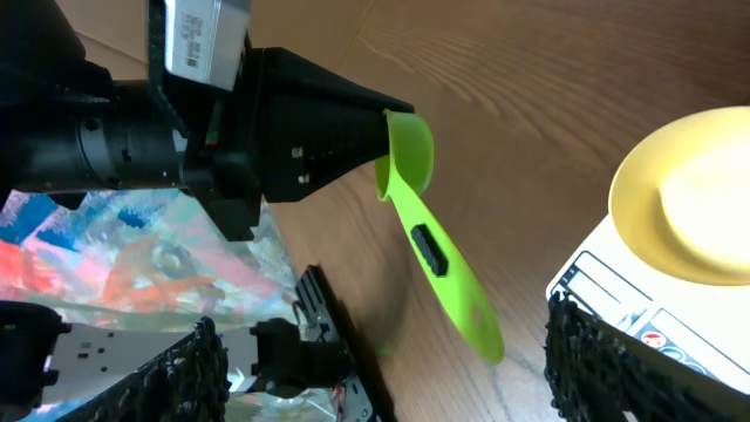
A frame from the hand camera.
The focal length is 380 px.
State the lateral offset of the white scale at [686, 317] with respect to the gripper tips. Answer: Right by 23.3 cm
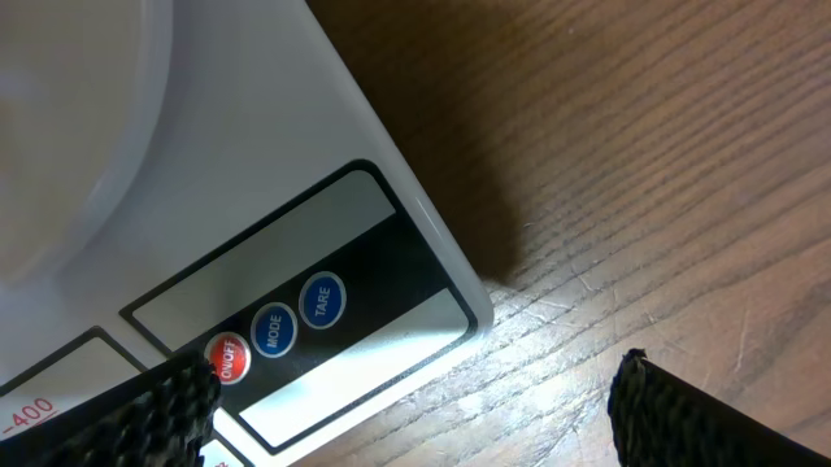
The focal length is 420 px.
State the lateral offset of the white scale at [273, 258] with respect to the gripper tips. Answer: Left by 3.2 cm
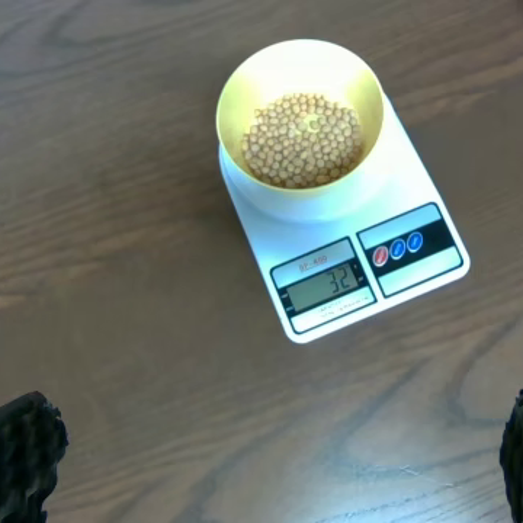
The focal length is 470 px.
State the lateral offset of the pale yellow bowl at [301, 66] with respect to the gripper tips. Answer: Right by 1.1 cm
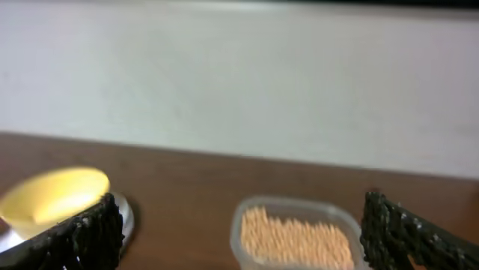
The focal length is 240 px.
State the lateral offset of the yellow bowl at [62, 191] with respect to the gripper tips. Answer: Left by 26.5 cm
